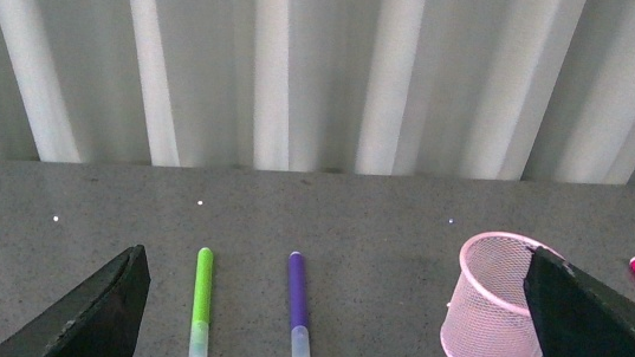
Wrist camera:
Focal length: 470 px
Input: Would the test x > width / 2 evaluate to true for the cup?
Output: yes
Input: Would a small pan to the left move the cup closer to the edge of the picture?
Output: yes
